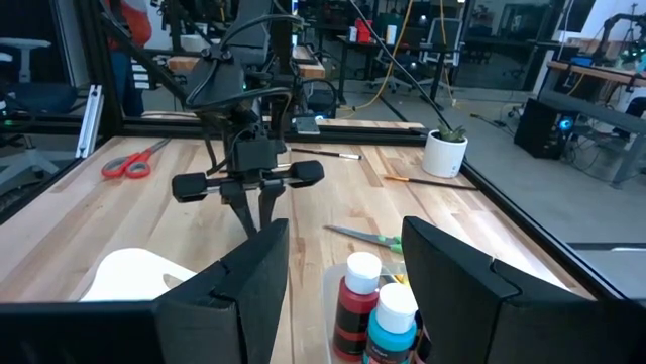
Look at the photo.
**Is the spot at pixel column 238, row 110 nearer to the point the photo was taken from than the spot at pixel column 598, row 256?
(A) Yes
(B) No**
(A) Yes

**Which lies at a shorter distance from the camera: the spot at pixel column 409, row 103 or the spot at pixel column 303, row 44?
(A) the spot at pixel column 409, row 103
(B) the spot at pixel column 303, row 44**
(B) the spot at pixel column 303, row 44

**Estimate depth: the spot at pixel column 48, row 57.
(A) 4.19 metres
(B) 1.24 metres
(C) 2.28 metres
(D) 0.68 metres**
(C) 2.28 metres

